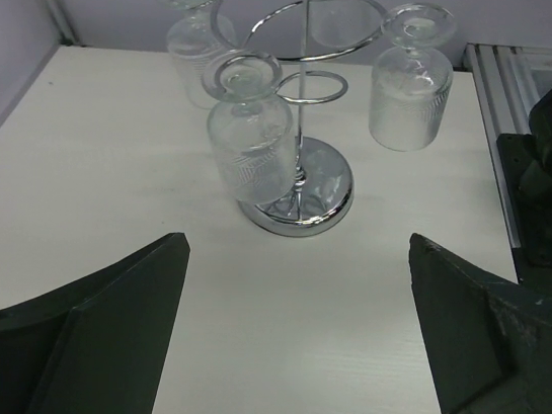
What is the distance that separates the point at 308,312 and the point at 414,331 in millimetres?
110

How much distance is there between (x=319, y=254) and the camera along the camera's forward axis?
45.4 centimetres

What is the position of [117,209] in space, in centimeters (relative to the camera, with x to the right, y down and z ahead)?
(-19.7, 0.2, 50.2)

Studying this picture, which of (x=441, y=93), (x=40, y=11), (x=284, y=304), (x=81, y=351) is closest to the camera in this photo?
(x=81, y=351)

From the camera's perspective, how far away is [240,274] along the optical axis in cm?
44.4

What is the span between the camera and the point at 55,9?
0.704 metres

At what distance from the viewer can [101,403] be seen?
0.091m

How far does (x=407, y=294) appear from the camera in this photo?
16.65 inches

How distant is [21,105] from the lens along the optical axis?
2.022ft

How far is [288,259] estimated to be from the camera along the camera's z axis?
452mm

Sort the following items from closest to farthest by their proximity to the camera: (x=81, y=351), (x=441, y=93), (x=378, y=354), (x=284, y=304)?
1. (x=81, y=351)
2. (x=441, y=93)
3. (x=378, y=354)
4. (x=284, y=304)

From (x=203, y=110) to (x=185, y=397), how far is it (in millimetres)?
390

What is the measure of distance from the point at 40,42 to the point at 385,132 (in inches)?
25.80

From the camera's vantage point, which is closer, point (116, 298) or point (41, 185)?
point (116, 298)

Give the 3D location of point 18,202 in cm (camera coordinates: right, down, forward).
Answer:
(-32.8, -0.5, 51.4)

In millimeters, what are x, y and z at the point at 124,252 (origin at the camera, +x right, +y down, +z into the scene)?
(-176, 53, 467)

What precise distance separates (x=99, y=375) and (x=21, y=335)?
3.0 centimetres

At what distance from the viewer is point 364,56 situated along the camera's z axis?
644 millimetres

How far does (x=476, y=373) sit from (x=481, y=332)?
0.42 inches

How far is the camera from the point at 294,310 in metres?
0.419

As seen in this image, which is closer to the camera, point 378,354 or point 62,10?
point 378,354

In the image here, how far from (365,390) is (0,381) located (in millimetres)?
367

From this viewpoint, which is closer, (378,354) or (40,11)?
(378,354)
